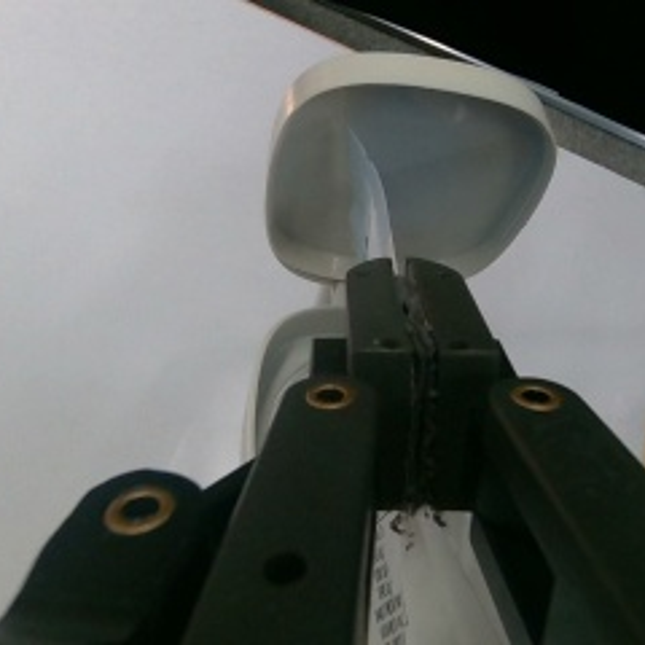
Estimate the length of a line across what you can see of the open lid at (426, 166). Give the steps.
Actual size ≈ 7.3 cm
Edges: (270, 166), (552, 166)
Size in pixels = 552 - 270 = 282 px
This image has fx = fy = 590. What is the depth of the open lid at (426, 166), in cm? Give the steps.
Distance = focal length * actual size / size in pixels = 590 * 7.3 / 282 = 15.3 cm
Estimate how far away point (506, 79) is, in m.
0.136
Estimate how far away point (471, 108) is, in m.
0.140
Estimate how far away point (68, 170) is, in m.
0.317
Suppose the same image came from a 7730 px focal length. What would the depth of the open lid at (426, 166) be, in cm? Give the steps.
Distance = focal length * actual size / size in pixels = 7730 * 7.3 / 282 = 200.1 cm
